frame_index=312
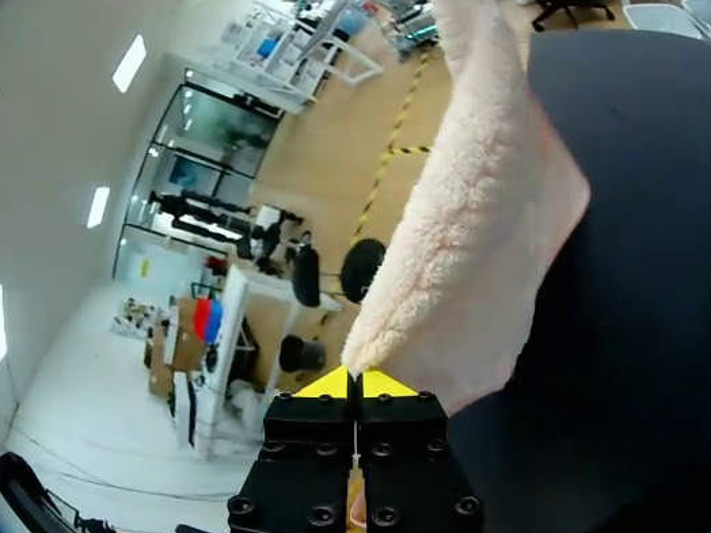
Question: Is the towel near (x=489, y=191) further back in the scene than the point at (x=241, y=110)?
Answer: No

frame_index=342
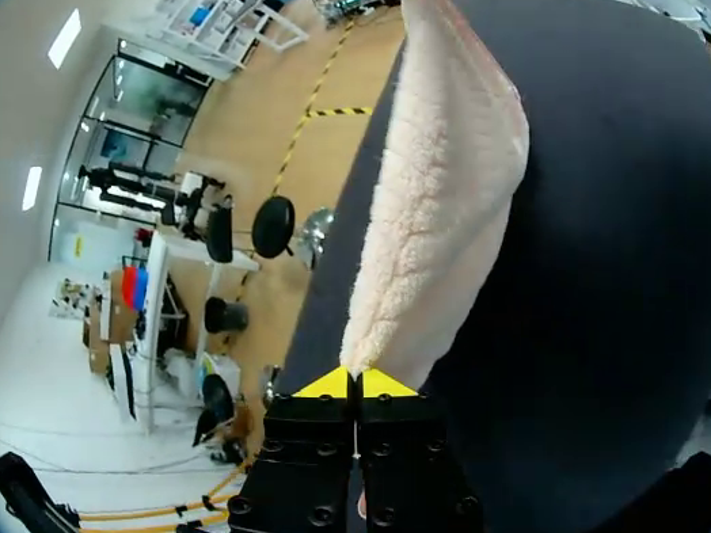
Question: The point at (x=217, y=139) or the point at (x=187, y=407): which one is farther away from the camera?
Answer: That's the point at (x=217, y=139).

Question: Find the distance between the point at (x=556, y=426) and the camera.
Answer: That's 0.24 m.

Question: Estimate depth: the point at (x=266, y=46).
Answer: 2.56 m from the camera.

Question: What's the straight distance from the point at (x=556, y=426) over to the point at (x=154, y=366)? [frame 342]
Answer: It comes to 1.98 m.

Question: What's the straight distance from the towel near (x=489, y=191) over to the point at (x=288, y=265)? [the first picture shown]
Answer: ~2.61 m

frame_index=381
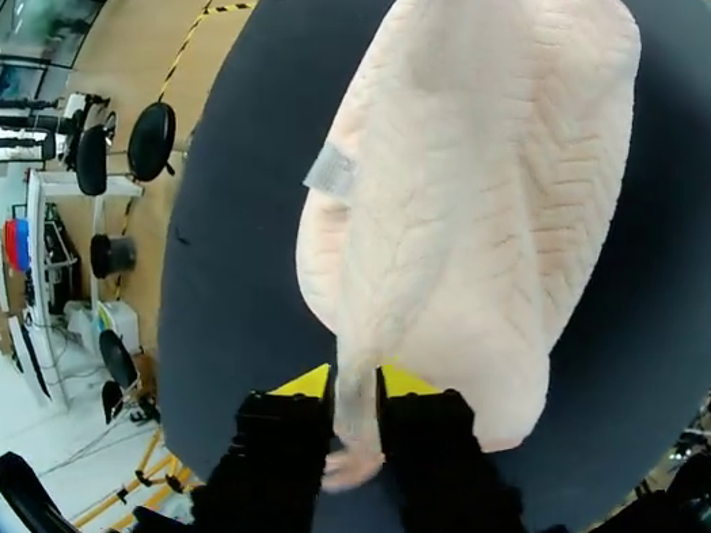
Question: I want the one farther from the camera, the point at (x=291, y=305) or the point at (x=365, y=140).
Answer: The farther one is the point at (x=291, y=305).

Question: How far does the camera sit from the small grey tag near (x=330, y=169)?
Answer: About 0.18 m.

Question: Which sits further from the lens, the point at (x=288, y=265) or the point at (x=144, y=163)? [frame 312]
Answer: The point at (x=144, y=163) is further.

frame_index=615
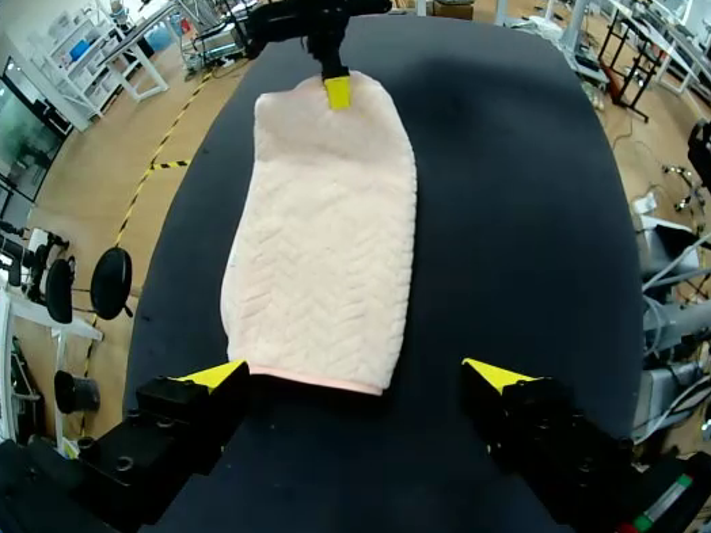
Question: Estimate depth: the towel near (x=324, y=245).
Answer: I'd estimate 0.28 m.

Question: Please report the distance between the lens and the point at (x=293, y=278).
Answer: About 0.27 m.

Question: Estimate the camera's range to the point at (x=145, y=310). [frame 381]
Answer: About 1.38 m.

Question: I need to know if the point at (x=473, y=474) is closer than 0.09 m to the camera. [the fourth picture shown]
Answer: No

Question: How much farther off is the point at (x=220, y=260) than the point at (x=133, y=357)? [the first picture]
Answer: It's 2.05 m farther away.

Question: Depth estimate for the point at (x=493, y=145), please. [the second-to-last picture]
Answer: It's 0.13 m away.

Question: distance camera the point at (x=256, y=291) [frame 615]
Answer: Estimated at 0.27 m.

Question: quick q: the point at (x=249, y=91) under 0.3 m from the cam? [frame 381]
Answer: Yes

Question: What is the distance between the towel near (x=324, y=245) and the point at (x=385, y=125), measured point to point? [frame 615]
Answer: Looks like 0.15 m.

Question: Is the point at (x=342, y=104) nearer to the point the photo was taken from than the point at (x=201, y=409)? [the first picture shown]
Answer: No

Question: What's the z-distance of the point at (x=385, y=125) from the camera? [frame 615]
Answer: Its depth is about 0.29 m.

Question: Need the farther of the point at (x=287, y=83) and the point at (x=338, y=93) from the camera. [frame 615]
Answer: The point at (x=287, y=83) sits farther back.

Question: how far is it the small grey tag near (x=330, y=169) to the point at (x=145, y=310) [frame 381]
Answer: Around 1.76 m, point to point.

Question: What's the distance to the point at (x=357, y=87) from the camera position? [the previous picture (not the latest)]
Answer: It's roughly 0.17 m from the lens.

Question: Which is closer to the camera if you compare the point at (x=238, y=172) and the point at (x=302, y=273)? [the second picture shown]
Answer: The point at (x=302, y=273) is closest.

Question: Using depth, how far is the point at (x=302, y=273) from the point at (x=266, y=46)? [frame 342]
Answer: It comes to 2.92 m.

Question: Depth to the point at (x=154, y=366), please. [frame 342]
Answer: 1.42 m, roughly.

